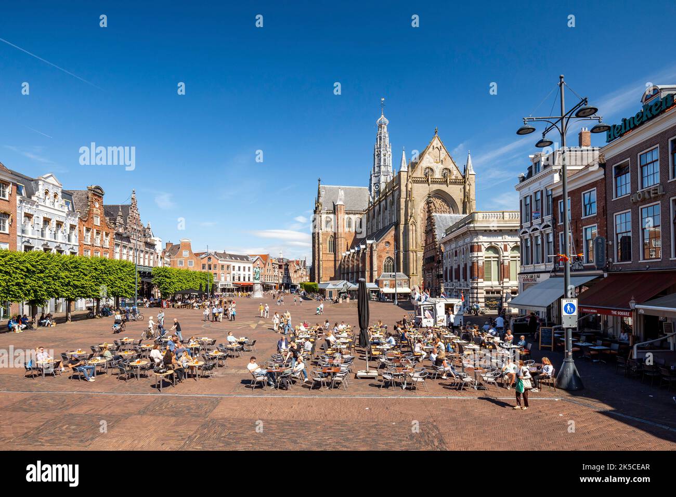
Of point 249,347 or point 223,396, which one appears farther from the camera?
point 249,347

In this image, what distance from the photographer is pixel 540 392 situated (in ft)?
45.0

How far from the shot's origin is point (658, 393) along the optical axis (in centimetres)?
1310

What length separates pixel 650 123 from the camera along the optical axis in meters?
18.2

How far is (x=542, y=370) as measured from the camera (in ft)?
47.1

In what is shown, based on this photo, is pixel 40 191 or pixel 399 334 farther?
pixel 40 191

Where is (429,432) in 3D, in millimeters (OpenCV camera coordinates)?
(2181, 4380, 9945)

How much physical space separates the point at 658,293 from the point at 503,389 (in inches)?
343

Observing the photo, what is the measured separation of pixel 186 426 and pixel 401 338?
15012 mm

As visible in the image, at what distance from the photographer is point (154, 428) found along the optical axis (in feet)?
33.3

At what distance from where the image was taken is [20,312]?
126ft

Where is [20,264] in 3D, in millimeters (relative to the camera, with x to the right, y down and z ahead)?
(-21710, 1120, 28625)

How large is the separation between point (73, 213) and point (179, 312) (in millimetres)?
15976

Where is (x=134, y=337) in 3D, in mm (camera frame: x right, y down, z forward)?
(-13056, 5686, 26844)

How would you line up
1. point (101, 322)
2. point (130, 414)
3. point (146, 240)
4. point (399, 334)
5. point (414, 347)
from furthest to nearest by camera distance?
point (146, 240) → point (101, 322) → point (399, 334) → point (414, 347) → point (130, 414)

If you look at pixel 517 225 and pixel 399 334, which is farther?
pixel 517 225

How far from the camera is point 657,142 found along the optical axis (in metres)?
18.3

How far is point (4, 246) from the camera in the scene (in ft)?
119

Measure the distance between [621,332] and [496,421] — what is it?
14.1 meters

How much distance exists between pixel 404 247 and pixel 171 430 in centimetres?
6969

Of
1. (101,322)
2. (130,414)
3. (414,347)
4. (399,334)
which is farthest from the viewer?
(101,322)

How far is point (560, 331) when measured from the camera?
23672 millimetres

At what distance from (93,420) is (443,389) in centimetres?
1053
